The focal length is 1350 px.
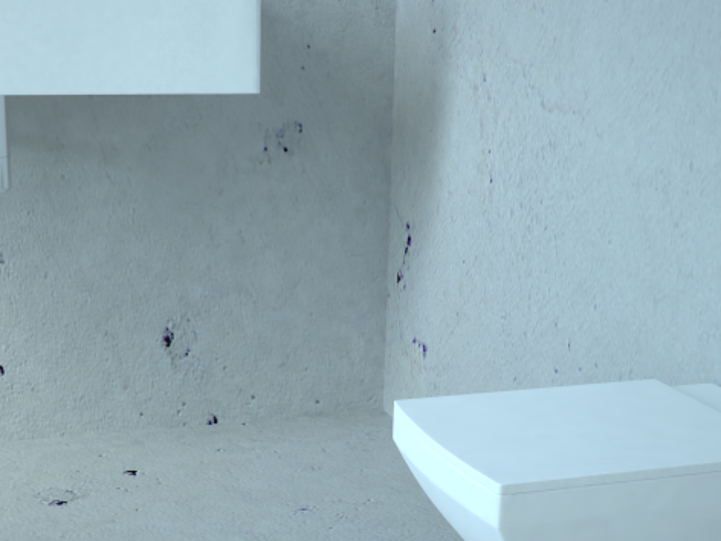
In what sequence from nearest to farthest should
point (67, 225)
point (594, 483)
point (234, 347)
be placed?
point (594, 483)
point (67, 225)
point (234, 347)

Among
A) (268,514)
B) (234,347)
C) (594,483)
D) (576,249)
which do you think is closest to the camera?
(594,483)

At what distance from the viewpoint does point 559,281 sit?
2.09 meters

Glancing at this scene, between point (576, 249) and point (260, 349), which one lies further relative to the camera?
point (260, 349)

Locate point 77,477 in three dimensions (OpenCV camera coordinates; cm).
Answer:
(-51, 37, 240)

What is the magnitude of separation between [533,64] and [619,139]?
0.29 m

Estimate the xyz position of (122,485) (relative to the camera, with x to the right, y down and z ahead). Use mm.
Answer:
(-420, 379, 2367)

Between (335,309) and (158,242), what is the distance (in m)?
0.39

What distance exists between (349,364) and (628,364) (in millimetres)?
971

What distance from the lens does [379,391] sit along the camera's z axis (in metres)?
2.83

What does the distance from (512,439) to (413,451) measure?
0.38ft

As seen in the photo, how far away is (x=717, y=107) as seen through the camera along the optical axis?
169 cm

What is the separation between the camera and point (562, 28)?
2.05 meters

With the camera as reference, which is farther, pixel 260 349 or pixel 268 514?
pixel 260 349

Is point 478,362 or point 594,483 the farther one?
point 478,362

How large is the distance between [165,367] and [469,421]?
4.14 ft

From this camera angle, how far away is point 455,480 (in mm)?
1385

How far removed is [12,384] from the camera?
2.56 m

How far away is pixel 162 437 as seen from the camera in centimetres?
262

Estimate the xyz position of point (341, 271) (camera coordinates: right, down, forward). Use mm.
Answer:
(-39, 2, 2742)

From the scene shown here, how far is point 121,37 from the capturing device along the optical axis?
82.8 inches

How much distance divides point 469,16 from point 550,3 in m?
0.29

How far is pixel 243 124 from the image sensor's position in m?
2.61
